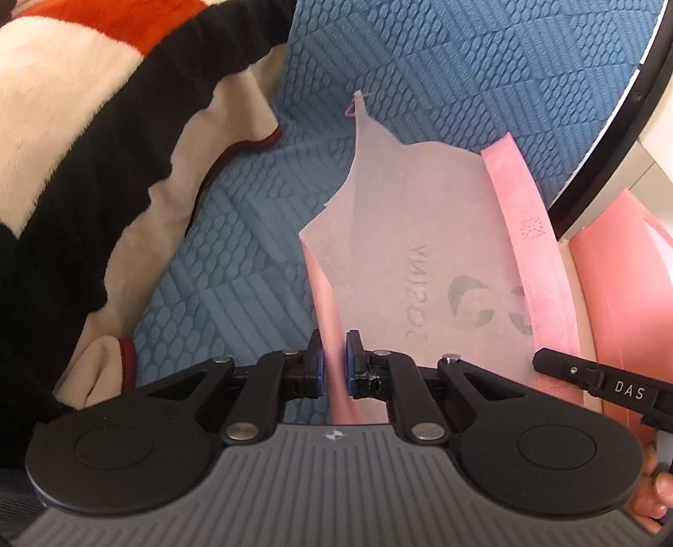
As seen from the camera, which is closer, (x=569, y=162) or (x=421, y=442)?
(x=421, y=442)

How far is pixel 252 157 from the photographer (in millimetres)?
299

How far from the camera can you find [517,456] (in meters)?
0.050

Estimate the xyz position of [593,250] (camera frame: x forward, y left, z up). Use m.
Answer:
(0.330, -0.343, 0.039)

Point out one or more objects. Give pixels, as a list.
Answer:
- pink bag [425, 236]

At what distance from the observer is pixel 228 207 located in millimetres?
263

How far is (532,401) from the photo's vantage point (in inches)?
2.64

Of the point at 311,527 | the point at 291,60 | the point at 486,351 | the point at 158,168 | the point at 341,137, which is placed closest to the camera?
the point at 311,527

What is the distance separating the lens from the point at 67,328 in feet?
0.414

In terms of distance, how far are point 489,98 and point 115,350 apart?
1.296ft

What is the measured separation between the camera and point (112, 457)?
0.047 metres

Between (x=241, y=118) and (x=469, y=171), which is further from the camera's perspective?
(x=469, y=171)

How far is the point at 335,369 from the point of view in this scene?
13.7 cm

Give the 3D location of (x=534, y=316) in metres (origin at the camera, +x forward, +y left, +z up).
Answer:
(0.237, -0.169, -0.031)

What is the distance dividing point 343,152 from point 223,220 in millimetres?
156

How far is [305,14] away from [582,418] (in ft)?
1.160

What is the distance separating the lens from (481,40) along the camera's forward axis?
23.0 centimetres

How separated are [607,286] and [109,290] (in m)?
0.488
